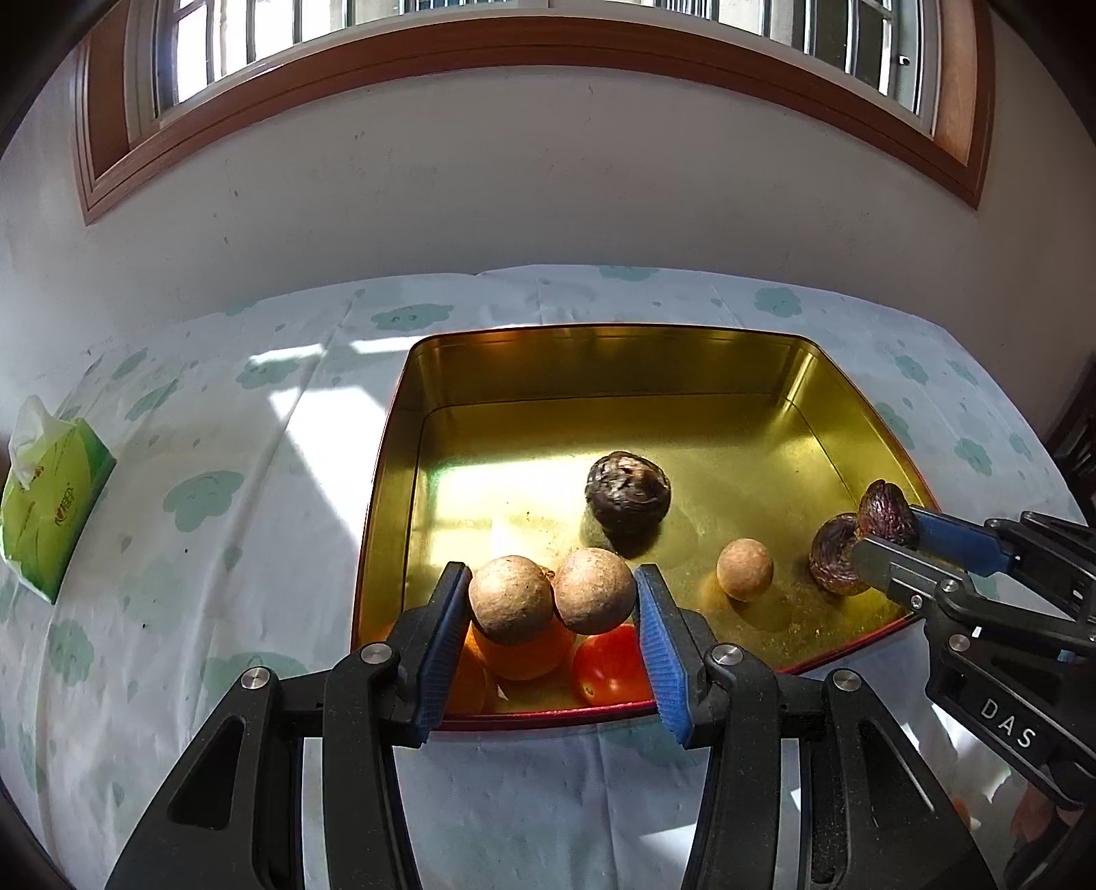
Edge to edge, the dark wrinkled fruit @ x=627, y=493 spans 3.5 centimeters.
Of the single tan fruit @ x=744, y=569 and the gold tin, the one farther from the camera is the gold tin.
The nearer to the camera, of the red fruit @ x=605, y=668 and the bench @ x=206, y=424, is the red fruit.
